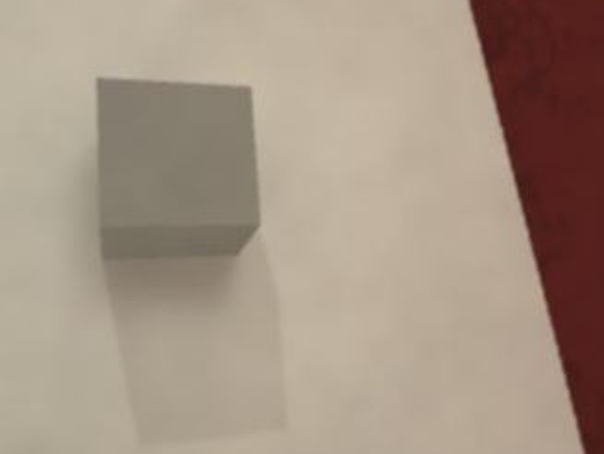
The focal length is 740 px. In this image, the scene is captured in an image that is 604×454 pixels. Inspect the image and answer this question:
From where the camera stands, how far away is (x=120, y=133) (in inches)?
10.56

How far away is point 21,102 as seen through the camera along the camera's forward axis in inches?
12.51

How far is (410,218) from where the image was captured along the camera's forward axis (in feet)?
1.13

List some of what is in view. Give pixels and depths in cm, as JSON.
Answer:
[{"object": "cube", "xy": [176, 168], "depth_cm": 27.0}]

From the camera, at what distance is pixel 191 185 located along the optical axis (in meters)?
0.27

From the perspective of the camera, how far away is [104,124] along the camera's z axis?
268 mm

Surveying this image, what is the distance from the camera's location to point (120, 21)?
1.103ft

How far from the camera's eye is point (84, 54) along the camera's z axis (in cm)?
32.9

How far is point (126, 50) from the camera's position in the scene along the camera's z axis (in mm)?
333
